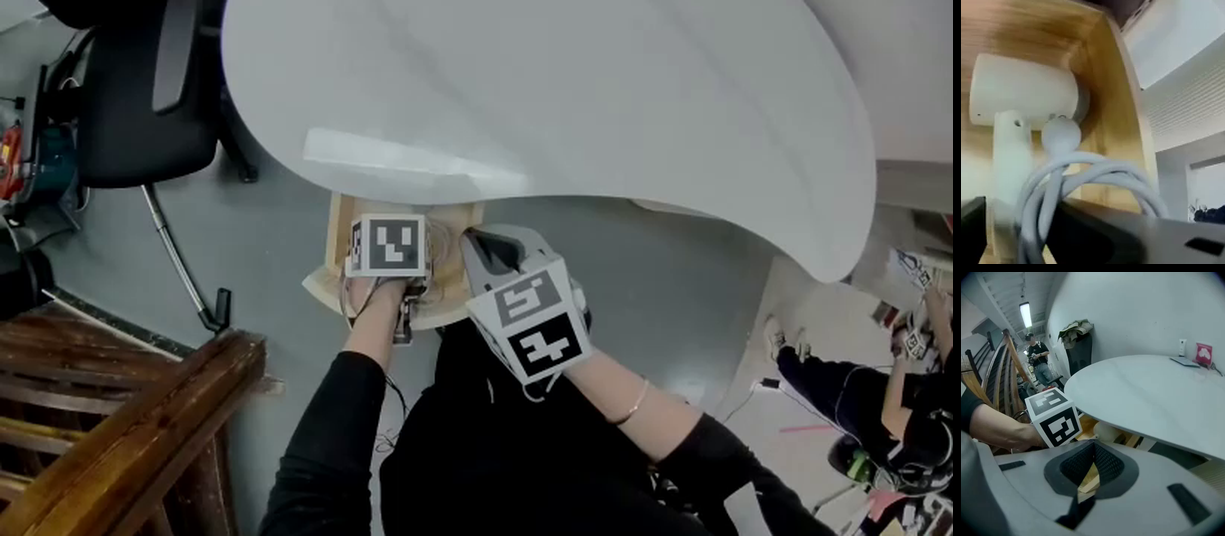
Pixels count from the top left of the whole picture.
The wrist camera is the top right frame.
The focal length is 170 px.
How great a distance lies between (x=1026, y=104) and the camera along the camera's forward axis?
0.420 ft

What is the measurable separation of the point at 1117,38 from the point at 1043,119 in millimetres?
119

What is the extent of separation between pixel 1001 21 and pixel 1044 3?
0.052 m

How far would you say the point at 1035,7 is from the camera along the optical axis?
0.146 meters

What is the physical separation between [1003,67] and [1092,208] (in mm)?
120

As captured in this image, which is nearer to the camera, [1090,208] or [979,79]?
[1090,208]

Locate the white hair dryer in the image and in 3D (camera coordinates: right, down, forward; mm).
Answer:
(1024,93), at (-53, -31, 124)

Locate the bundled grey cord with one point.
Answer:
[1085, 180]

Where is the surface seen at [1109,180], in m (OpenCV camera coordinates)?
(0.009, 0.025, 0.093)

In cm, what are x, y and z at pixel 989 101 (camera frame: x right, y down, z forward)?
(-8.0, -2.5, 11.5)

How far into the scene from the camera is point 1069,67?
0.227 meters

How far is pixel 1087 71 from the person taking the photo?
209 mm

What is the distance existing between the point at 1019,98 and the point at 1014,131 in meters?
0.032

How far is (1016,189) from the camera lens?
9.6 cm

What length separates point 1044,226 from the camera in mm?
76

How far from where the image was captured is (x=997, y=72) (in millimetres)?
114

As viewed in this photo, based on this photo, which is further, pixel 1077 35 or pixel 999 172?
pixel 1077 35

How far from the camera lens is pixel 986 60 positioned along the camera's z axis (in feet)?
0.369

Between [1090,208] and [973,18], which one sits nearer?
[1090,208]
